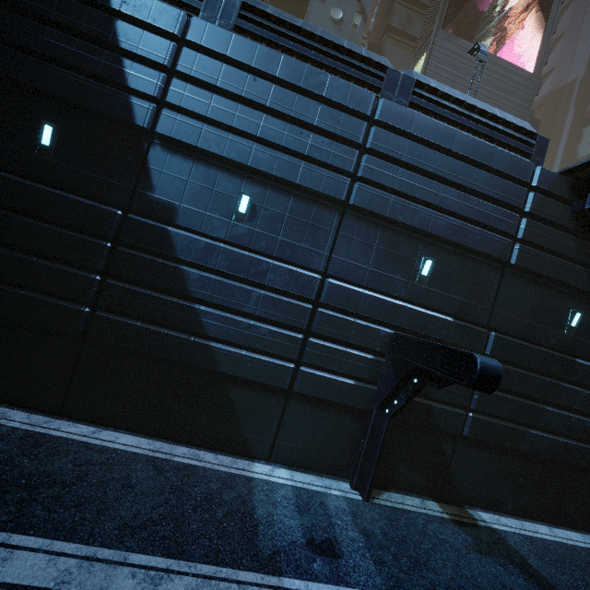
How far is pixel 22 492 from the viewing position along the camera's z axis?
5.50 metres

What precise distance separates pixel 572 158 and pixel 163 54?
52.3 meters

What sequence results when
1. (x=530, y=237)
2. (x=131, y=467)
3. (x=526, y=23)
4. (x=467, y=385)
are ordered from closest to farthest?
(x=467, y=385) < (x=131, y=467) < (x=530, y=237) < (x=526, y=23)

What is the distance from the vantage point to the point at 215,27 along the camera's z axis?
8.49 m

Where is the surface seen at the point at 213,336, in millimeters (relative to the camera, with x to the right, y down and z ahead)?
(-2362, 1214, 8539)

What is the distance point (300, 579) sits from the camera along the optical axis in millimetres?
5453

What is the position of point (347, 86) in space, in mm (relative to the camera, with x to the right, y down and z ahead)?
(1604, -6431, 9086)

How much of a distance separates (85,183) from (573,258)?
15.9 meters

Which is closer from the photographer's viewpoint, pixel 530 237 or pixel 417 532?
pixel 417 532

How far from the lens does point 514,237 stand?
33.5ft

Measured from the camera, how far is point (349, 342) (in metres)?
9.16

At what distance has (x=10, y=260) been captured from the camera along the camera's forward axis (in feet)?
25.4

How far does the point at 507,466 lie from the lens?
10.3 metres

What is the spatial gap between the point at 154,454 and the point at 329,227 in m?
8.06

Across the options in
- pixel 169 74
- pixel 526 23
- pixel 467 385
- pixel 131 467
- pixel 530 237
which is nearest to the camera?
pixel 467 385

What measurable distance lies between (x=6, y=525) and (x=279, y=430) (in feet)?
19.7

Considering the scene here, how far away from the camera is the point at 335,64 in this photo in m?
9.48

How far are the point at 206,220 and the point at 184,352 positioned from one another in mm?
3875

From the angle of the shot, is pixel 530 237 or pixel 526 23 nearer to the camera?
pixel 530 237

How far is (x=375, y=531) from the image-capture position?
739 cm

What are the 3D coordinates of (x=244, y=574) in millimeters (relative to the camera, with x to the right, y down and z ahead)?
(-888, 4946, 5215)

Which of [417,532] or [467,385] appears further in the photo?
[417,532]

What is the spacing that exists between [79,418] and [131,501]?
3.52 meters
